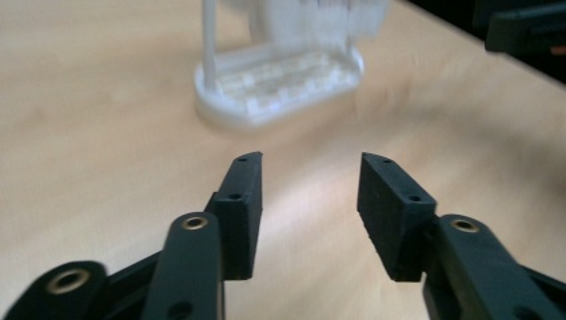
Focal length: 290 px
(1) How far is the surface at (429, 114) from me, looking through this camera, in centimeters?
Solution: 28.2cm.
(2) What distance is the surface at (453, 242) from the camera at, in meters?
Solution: 0.060m.
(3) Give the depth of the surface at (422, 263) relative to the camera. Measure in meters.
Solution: 0.073m.
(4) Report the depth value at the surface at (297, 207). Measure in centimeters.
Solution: 18.5cm.
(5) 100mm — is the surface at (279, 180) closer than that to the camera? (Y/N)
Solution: N.
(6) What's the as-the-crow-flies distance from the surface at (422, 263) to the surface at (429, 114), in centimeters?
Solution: 24.6cm.
